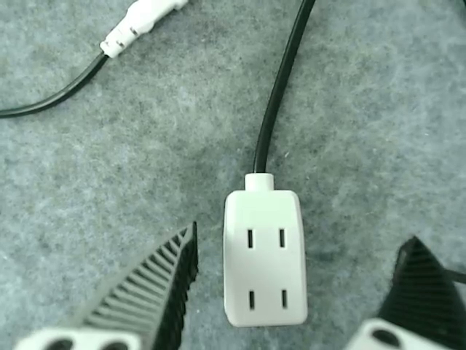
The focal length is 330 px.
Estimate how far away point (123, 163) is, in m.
0.129
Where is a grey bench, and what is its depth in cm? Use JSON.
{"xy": [378, 109], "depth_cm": 12.9}
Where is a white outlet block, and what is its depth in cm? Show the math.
Position in the image: (263, 254)
Opposite edges: (263, 173), (265, 325)
Size in the image = sqrt((265 - 263)^2 + (325 - 173)^2) = 152 px
Physical size: about 5.0 cm
Distance = focal length * physical size / size in the image = 330 * 5.0 / 152 = 10.9 cm
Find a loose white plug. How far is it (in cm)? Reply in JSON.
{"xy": [142, 18], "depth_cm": 11.4}
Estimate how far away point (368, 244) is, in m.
0.138
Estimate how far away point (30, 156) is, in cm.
12.7
